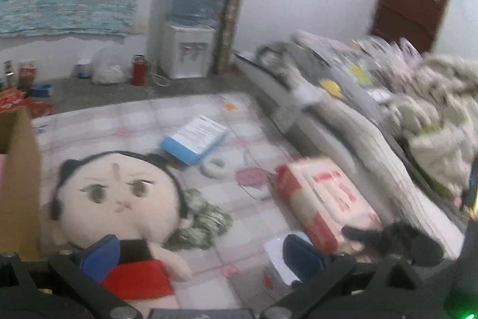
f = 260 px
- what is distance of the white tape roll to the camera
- Maybe 45.4 centimeters.
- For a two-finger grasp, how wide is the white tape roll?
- 4.6 centimeters
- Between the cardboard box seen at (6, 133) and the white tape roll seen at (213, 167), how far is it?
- About 36.9 centimeters, straight-line.
